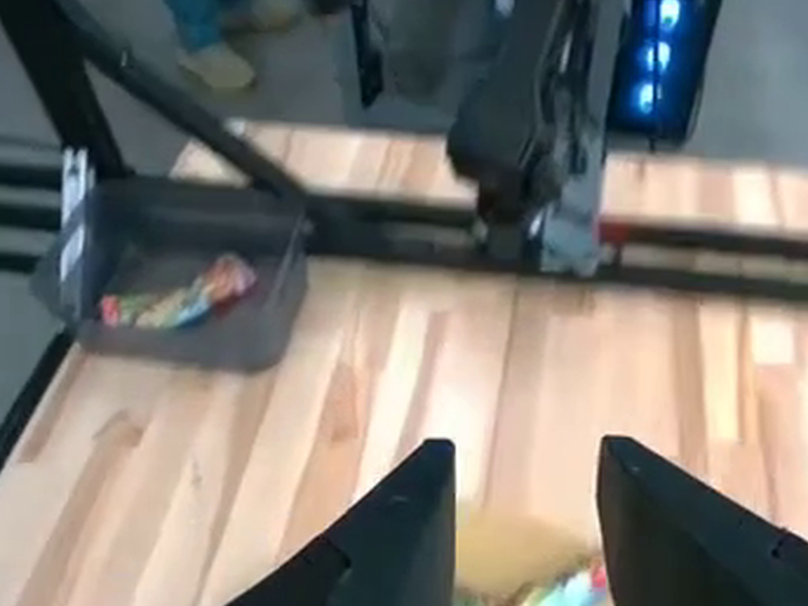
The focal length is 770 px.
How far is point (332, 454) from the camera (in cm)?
59.2
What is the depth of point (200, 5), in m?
2.104
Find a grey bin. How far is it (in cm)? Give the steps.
Position in the image: (163, 226)
Opposite edges: (159, 361), (184, 184)
Apparent size = sqrt((184 - 159)^2 + (361 - 184)^2) = 179 px
Real size: about 16.0 cm
Distance from the camera = focal length * real size / apparent size = 770 * 16.0 / 179 = 68.8 cm
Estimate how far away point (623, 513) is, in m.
0.093
